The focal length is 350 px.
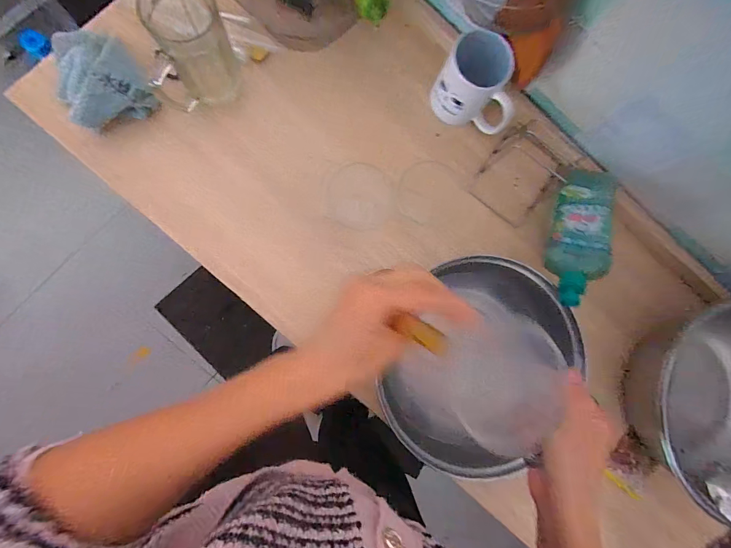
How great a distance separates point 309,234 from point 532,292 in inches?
12.68

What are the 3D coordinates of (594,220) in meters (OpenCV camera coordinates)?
(0.300, -0.070, 0.454)

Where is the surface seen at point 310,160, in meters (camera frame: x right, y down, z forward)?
(-0.080, -0.166, 0.506)

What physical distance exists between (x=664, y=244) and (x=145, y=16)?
2.379 feet

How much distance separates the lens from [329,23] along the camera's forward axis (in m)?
0.518

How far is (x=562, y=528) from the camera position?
267 millimetres

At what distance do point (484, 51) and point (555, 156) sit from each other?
0.575 ft

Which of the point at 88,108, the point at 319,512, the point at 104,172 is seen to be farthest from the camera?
the point at 104,172

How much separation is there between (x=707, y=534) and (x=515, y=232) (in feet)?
1.529

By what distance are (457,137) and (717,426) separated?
24.54 inches

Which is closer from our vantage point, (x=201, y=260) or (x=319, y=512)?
(x=319, y=512)

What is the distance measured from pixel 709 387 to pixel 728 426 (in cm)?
6.2

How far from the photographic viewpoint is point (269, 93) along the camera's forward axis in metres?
0.513

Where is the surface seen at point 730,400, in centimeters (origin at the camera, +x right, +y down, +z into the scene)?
(57.3, 19.8, 54.3)

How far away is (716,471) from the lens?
442mm

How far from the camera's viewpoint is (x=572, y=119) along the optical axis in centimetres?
47.5

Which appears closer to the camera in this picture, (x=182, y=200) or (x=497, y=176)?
(x=182, y=200)

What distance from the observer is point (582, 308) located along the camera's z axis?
21.66 inches

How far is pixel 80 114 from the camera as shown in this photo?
41.8cm

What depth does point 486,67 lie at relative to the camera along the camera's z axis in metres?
0.456

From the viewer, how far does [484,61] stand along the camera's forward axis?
0.453 meters

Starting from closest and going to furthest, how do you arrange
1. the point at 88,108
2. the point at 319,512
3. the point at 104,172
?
the point at 319,512
the point at 88,108
the point at 104,172

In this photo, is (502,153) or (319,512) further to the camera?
(502,153)
